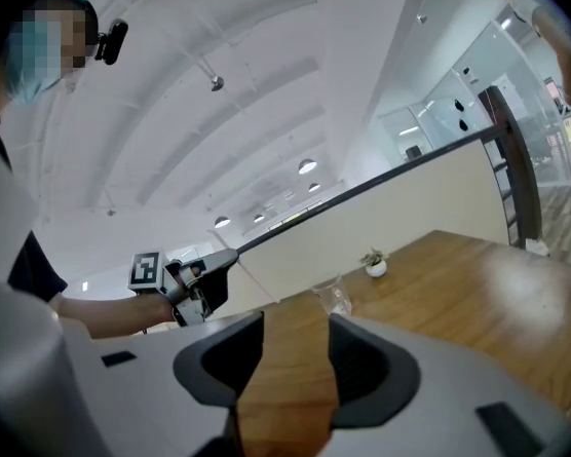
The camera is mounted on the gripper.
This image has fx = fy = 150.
The camera is separated from the straw near [249, 272] by 2 ft.
The cup near [334, 296] has a depth from the camera of 1 ft.
The vector from the straw near [249, 272] to the point at [200, 252] has a length of 23 ft.
The photo places the point at [218, 168] at a depth of 14 ft.
In the depth comparison of the point at [352, 258] and the point at [173, 289], the closer one is the point at [173, 289].
The z-distance from the camera to the point at [224, 143] is 11 ft.
Seen from the camera, the point at [215, 178] lies at a depth of 15 ft.
Looking through the camera, the point at [191, 142] is about 10 ft away.
